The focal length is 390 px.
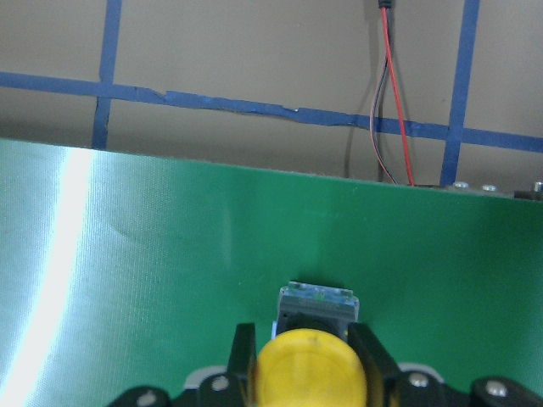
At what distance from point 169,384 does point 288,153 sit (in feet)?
0.509

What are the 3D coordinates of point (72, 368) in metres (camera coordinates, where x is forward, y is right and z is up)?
(0.202, -0.103, -0.085)

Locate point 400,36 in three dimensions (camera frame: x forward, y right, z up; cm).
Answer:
(26.0, 8.4, 11.1)

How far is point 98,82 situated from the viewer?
26.6 centimetres

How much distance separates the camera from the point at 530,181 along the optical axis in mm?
265

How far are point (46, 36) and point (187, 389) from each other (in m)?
0.259

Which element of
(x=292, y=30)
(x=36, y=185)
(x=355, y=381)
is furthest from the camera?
(x=292, y=30)

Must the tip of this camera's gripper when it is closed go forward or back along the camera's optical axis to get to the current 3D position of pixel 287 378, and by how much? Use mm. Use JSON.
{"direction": "back", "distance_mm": 27}

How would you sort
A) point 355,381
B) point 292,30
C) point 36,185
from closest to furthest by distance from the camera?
point 355,381
point 36,185
point 292,30

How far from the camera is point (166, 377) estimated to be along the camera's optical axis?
201mm

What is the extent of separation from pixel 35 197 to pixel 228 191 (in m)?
0.098

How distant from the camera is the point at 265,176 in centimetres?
19.6

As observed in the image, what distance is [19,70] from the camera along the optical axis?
26.7 cm

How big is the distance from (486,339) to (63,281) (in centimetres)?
21.7

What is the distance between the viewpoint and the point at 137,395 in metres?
0.103

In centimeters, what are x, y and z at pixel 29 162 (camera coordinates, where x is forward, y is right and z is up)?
(19.8, -12.3, 2.1)

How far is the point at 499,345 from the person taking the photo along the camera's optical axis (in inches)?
7.84

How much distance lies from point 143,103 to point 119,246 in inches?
4.41

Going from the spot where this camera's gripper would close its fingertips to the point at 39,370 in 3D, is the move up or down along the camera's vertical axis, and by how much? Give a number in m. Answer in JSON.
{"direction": "down", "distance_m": 0.028}

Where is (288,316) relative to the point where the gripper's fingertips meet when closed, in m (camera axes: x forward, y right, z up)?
(0.008, -0.005, 0.009)

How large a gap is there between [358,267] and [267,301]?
49 millimetres

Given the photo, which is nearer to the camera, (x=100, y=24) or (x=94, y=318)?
(x=94, y=318)

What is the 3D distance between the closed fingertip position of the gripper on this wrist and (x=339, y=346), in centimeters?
2.7

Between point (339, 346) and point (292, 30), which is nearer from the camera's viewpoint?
point (339, 346)

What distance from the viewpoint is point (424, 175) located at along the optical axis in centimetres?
26.5

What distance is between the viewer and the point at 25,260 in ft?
0.658

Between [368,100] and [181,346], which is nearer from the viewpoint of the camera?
[181,346]
